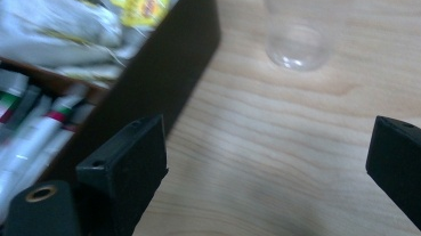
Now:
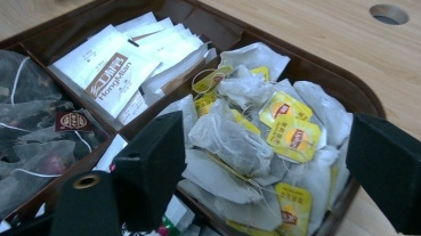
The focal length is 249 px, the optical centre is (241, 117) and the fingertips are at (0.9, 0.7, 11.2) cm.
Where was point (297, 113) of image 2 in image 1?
out of view
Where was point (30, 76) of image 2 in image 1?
out of view
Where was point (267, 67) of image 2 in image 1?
out of view
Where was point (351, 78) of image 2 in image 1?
out of view
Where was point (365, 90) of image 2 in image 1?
out of view
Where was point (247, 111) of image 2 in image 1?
out of view
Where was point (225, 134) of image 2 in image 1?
[55, 6]
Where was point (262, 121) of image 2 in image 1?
[115, 4]
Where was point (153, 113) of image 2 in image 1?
out of view
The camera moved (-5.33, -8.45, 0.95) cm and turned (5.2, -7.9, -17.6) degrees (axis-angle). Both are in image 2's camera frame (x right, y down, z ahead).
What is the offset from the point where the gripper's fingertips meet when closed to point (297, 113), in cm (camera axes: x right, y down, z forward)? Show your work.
Same point in image 1: out of view, so can't triangulate
Depth by eye ≈ 17.5 cm
Right of the camera = (x − centre x) × depth / focal length = (297 − 241) × 17.5 / 249 = 3.9 cm
Down from the camera = (y − centre y) × depth / focal length = (113 − 117) × 17.5 / 249 = -0.3 cm
From the fingertips = (right, down, depth) − fingertips = (3.9, -0.3, 17.5) − (0.9, 0.7, 11.2) = (3.0, -1.0, 6.3) cm
Between the fingers? no
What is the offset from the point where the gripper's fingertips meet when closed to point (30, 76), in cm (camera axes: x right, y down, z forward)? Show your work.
Same point in image 1: out of view, so can't triangulate
Depth by eye ≈ 17.7 cm
Right of the camera ≈ -15.2 cm
Down from the camera ≈ -2.9 cm
From the fingertips = (right, down, depth) − fingertips = (-15.2, -2.9, 17.7) − (0.9, 0.7, 11.2) = (-16.1, -3.6, 6.5) cm
Between the fingers? no
